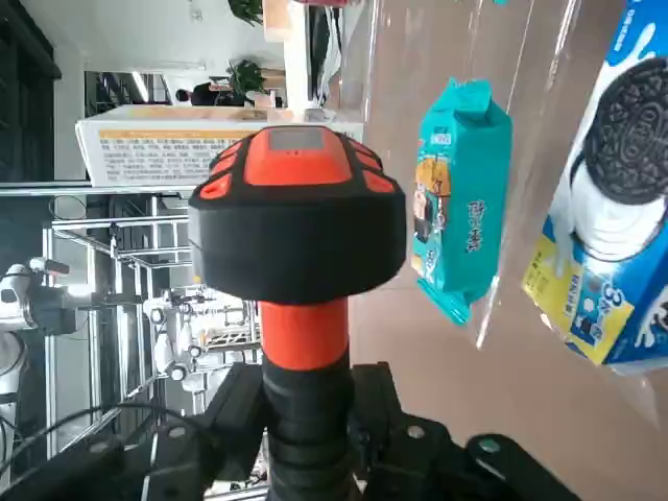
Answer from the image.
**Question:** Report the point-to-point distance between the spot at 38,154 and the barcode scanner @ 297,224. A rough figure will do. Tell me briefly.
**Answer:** The real-world distance between the spot at 38,154 and the barcode scanner @ 297,224 is approximately 526 cm.

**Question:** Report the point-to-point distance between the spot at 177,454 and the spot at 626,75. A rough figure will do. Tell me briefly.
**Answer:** The real-world distance between the spot at 177,454 and the spot at 626,75 is approximately 19 cm.

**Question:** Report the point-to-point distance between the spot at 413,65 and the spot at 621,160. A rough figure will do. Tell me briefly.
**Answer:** The real-world distance between the spot at 413,65 and the spot at 621,160 is approximately 41 cm.

